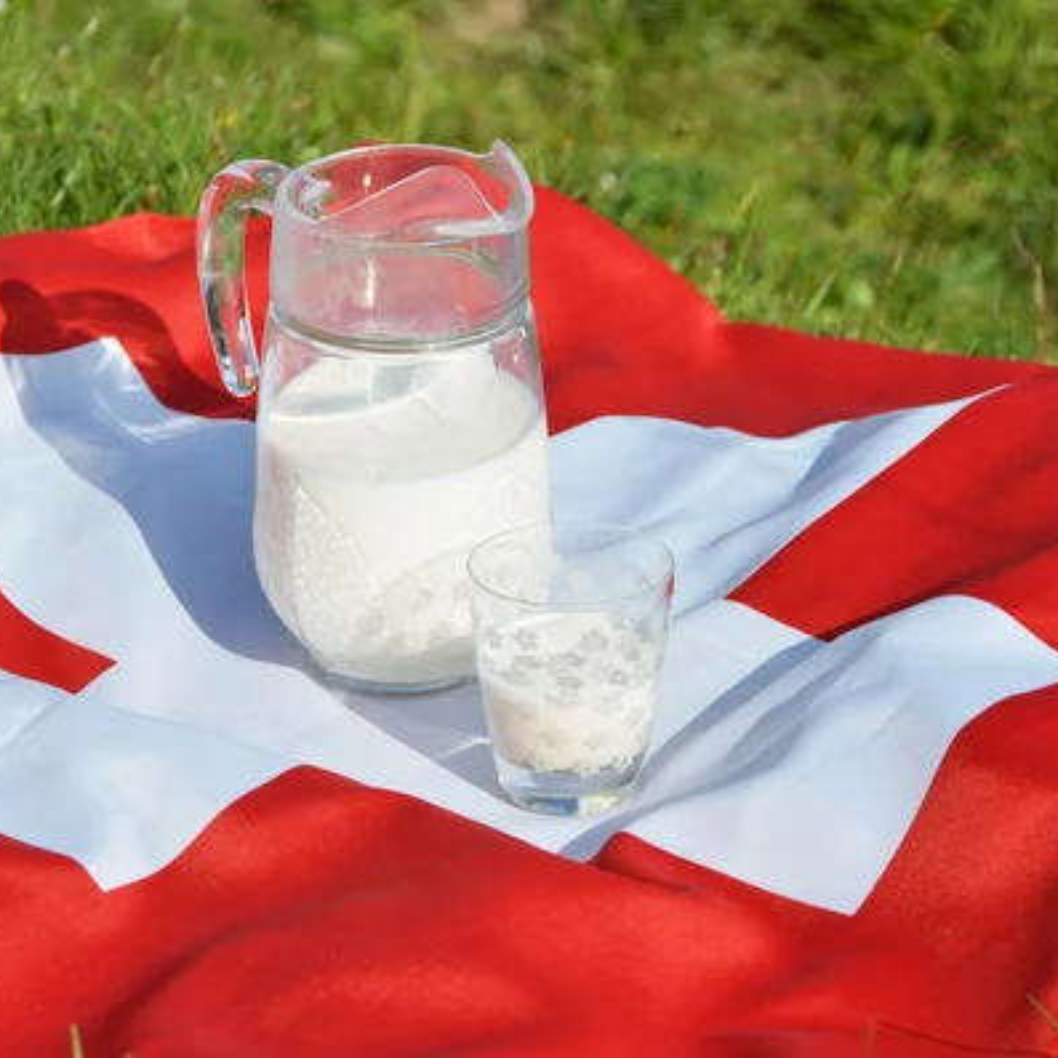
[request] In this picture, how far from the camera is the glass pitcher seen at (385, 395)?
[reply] 142.9 cm from the camera.
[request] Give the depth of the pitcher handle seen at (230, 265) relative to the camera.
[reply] Its depth is about 148.6 cm.
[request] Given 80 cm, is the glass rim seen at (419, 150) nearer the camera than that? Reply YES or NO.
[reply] NO
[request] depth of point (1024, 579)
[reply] That's 152.9 cm.
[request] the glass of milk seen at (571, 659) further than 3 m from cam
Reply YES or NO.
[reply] NO
